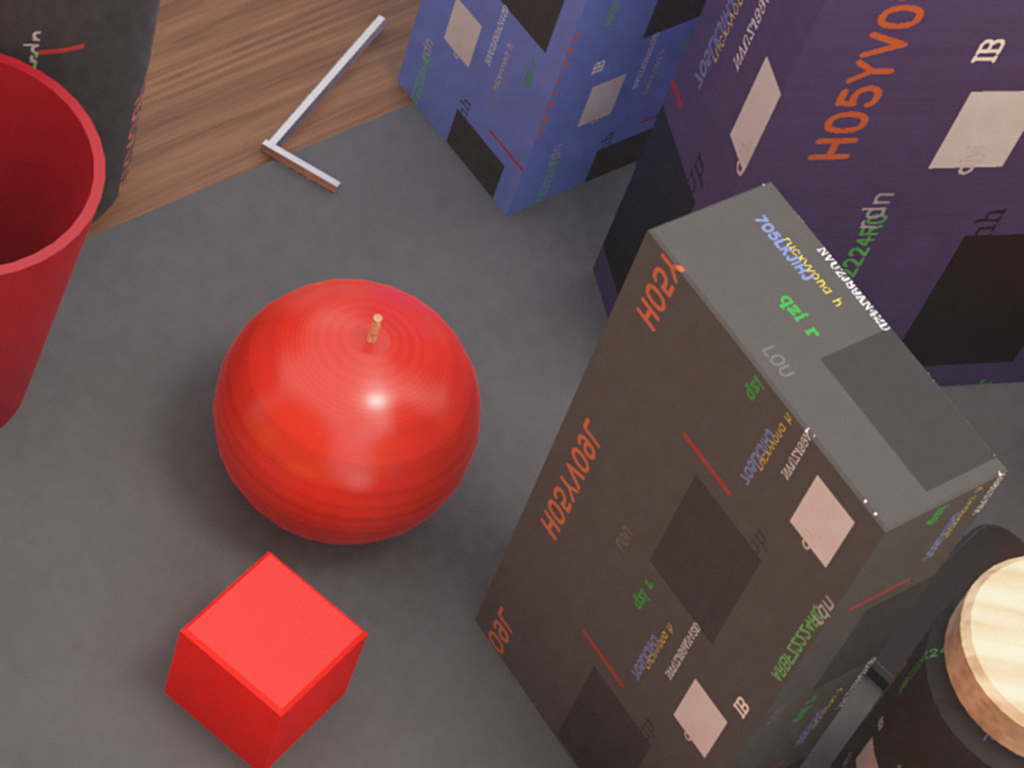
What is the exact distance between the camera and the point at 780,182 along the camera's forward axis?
2.423 feet

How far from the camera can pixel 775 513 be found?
610mm

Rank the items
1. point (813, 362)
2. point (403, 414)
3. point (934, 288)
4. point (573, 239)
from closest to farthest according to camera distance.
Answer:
point (813, 362) → point (403, 414) → point (934, 288) → point (573, 239)

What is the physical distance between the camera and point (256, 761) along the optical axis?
2.326ft

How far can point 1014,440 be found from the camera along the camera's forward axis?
0.851 metres

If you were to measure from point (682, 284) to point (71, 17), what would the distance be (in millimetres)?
209

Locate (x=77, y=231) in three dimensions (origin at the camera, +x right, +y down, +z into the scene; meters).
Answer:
(-0.116, -0.041, 0.684)

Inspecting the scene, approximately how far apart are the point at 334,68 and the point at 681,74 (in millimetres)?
151

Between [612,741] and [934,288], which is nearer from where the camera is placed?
[612,741]

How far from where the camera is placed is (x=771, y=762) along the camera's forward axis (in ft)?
2.263

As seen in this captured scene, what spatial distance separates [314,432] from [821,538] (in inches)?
6.75

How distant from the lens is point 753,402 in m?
0.602

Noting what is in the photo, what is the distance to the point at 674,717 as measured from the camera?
682mm

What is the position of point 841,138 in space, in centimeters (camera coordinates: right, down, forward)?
(9.4, -7.0, 72.7)

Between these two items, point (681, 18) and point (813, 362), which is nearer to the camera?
point (813, 362)

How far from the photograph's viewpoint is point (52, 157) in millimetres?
724

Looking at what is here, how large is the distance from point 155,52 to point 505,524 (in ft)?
0.690
